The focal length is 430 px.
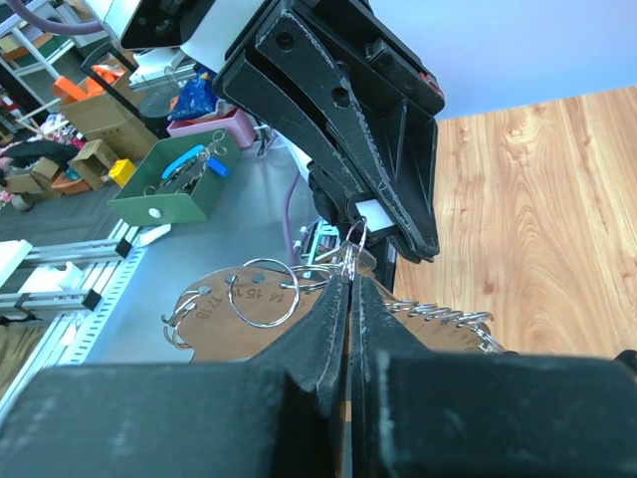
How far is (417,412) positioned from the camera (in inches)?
1.24

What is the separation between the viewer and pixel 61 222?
2.872m

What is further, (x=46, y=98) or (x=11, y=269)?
(x=46, y=98)

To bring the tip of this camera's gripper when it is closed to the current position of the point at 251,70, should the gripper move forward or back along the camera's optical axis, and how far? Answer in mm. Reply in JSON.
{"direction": "forward", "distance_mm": 41}

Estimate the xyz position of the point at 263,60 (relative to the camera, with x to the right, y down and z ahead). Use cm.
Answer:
(-2.5, -8.1, 19.4)

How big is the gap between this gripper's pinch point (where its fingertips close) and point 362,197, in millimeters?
62

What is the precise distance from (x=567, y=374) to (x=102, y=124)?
130.07 inches

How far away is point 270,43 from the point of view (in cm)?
17.9

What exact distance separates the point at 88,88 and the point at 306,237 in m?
2.871

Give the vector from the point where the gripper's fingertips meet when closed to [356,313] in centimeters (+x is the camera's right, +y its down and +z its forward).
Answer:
(0.4, 0.1, -4.3)

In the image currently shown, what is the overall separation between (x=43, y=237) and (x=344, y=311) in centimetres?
322.6

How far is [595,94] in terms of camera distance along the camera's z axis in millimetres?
618

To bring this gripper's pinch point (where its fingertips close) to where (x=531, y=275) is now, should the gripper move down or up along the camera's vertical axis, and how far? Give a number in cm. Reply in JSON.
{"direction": "down", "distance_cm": 2.5}

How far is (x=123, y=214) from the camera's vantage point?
0.825 meters

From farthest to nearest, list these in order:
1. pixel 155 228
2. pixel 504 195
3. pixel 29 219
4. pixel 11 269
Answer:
pixel 29 219 > pixel 11 269 > pixel 155 228 > pixel 504 195

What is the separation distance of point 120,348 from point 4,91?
488.5cm

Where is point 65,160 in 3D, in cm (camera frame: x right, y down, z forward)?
(-177.7, -55.1, 313.0)

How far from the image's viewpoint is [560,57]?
63.8 cm

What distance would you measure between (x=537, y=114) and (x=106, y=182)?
2.991 m

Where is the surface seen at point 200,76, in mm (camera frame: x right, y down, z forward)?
(-238, -331, 885)

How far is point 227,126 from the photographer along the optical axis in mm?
857

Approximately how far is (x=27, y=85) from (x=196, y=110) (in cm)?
411.9

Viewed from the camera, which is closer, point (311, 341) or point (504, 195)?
point (311, 341)

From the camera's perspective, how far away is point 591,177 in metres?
0.524

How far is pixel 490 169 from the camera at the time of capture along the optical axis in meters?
0.603

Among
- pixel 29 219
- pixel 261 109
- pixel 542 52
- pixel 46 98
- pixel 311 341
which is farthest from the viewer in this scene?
pixel 46 98

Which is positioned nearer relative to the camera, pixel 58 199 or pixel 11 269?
pixel 11 269
